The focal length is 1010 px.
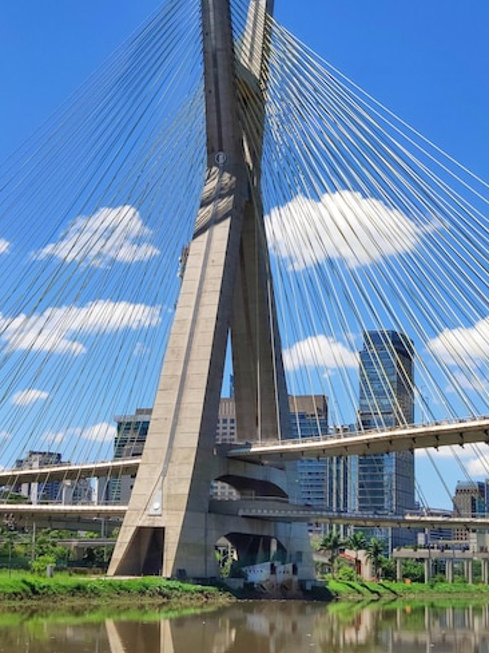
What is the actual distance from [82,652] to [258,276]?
99.5 ft

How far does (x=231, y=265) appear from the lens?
141 feet

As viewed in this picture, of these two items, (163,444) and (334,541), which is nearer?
(163,444)

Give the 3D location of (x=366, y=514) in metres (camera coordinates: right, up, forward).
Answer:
(6.18, -9.49, 51.17)

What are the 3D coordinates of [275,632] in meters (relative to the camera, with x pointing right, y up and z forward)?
(0.78, -7.63, 25.35)

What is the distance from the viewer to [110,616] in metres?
26.8

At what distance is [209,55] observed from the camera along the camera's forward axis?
41.7 m

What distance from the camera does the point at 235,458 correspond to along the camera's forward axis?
44.4m

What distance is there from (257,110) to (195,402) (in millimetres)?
12984

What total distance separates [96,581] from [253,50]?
23028mm

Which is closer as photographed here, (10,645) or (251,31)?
(10,645)

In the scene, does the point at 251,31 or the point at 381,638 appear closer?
the point at 381,638

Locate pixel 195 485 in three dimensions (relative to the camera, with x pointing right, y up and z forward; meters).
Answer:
(-1.96, -6.34, 40.45)

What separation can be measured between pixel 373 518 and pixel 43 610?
980 inches

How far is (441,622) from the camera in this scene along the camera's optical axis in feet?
117

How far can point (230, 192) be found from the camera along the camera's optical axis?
43.9 metres

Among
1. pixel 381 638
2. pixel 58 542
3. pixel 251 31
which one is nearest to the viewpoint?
pixel 381 638

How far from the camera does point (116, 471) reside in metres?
51.3

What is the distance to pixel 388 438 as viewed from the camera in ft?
132

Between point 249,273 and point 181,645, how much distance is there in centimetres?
2848

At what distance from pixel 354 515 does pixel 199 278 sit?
14577mm

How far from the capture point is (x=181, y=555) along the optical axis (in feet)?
128

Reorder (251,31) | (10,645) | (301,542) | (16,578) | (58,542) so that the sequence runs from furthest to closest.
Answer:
(58,542) → (301,542) → (251,31) → (16,578) → (10,645)
